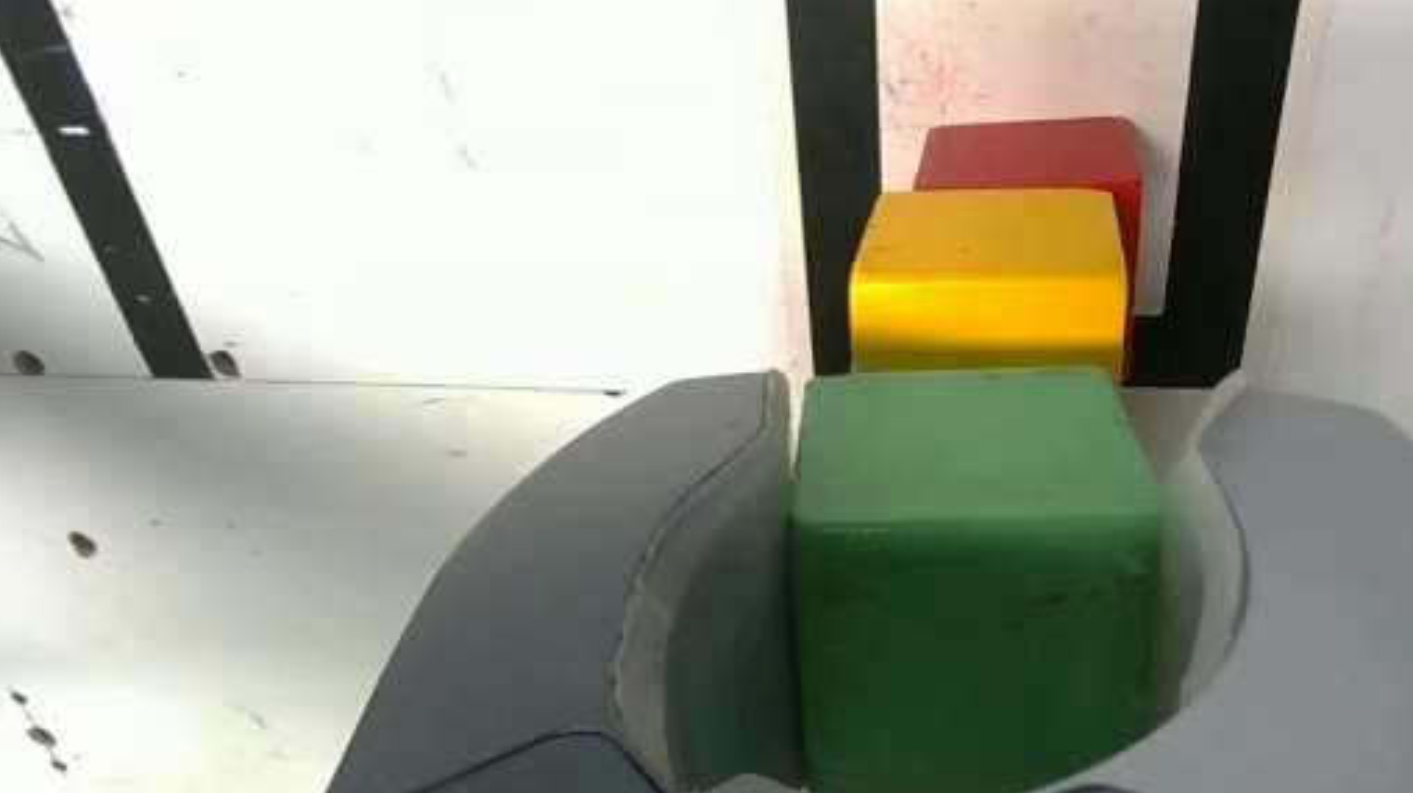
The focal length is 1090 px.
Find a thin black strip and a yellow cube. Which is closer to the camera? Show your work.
Thin black strip: at (51, 79), depth ≈ 25.7 cm
Yellow cube: at (1008, 276), depth ≈ 15.9 cm
Comparison: 15.9 < 25.7
Closer: yellow cube
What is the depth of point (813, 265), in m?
0.249
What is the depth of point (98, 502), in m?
0.336
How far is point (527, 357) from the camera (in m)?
0.277
